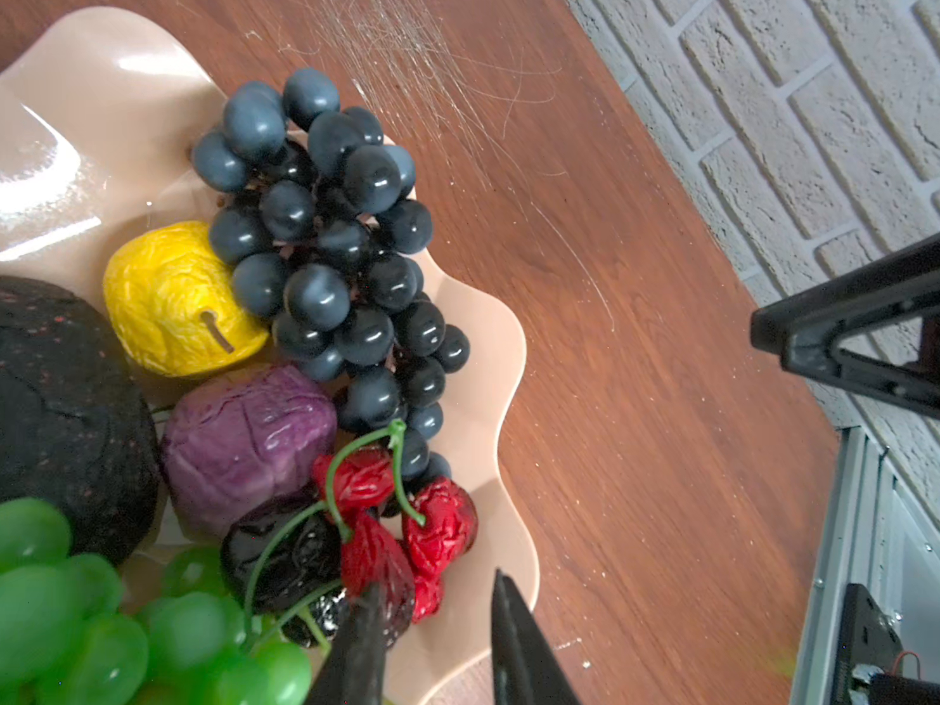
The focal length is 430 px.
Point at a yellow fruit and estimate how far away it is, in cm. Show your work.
Pixel: (170, 297)
Opposite edges: (120, 339), (231, 274)
Apparent span = √((231 - 120)² + (339 - 274)²) = 129 px
Actual span ≈ 4.1 cm
Depth = focal length × actual span / apparent span = 430 × 4.1 / 129 = 13.7 cm
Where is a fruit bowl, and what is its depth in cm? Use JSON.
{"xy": [9, 175], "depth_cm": 14.0}
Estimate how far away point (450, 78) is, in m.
0.337
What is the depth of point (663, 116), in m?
0.508
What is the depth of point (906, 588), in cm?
43.8
